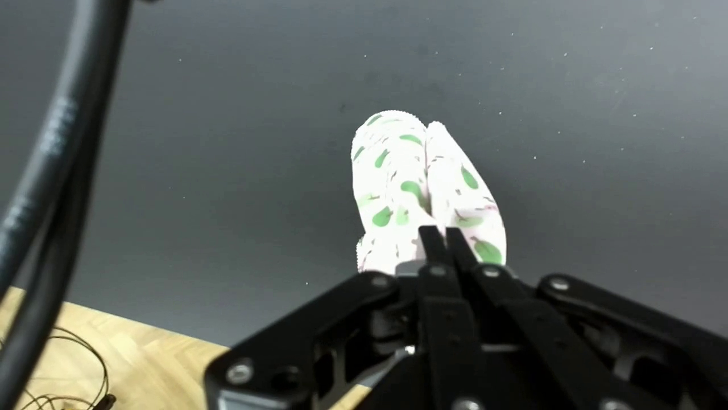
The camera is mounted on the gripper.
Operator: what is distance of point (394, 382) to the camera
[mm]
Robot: approximately 86mm
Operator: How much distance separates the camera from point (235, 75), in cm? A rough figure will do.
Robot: approximately 41cm
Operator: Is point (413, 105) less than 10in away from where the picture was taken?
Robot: no
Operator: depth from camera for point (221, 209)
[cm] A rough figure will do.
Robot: approximately 47cm
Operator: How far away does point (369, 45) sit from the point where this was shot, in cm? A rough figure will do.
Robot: approximately 38cm
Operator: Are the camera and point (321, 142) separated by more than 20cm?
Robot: yes
